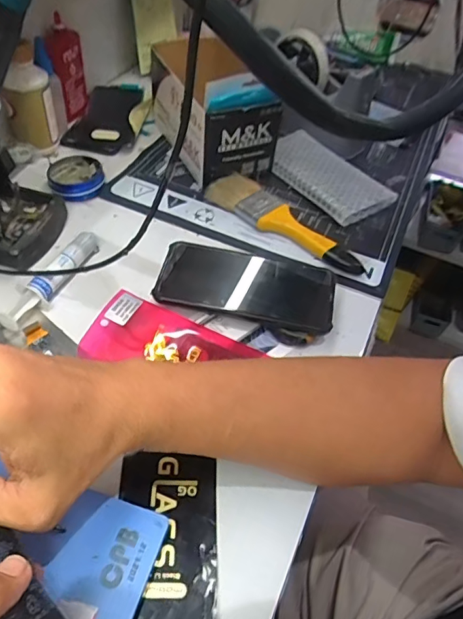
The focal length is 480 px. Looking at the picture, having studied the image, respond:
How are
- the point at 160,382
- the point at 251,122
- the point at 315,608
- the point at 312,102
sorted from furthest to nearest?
the point at 251,122 → the point at 315,608 → the point at 312,102 → the point at 160,382

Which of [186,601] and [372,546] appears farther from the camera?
[372,546]

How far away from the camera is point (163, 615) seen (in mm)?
287

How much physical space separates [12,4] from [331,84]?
0.484m

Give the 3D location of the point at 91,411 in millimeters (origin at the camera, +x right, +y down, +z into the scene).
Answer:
(-77, 56, 261)

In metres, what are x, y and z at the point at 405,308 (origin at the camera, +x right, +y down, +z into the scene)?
(0.522, -0.002, 1.468)

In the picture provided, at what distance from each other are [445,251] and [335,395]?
3.847 feet

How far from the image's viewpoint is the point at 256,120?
0.553 metres

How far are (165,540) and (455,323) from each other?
4.509 ft

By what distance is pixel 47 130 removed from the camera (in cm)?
59.7

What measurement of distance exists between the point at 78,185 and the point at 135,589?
1.422 feet

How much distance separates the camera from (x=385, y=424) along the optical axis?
325 millimetres

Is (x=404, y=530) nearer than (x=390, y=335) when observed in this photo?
Yes

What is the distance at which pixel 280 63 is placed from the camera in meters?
0.303

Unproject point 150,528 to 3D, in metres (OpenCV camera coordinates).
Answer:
(-0.055, 0.147, 0.314)

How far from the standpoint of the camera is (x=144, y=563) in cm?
30.0

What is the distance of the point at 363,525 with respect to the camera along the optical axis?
1.697 ft

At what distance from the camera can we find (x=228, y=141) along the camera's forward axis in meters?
0.564

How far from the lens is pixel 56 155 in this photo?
2.035ft

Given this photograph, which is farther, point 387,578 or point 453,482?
point 387,578

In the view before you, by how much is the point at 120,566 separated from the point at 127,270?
27.8cm

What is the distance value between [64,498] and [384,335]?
1.369 metres

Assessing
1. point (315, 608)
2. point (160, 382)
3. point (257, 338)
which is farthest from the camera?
point (315, 608)
